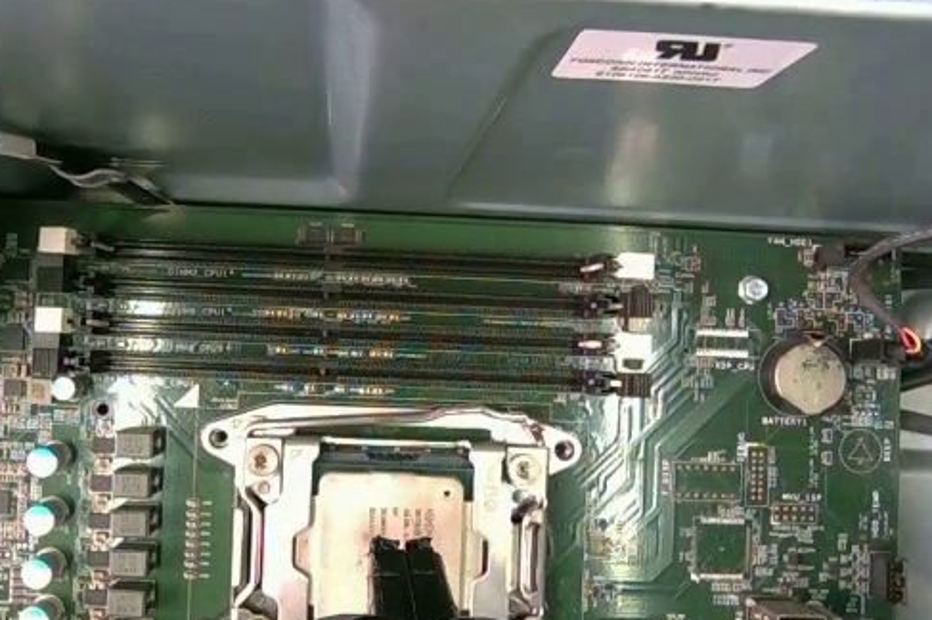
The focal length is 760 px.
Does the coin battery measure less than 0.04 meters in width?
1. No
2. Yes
2
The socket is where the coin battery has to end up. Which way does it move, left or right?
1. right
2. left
2
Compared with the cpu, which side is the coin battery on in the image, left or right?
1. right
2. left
1
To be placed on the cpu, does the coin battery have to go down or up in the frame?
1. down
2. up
1
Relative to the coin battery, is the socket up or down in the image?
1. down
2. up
1
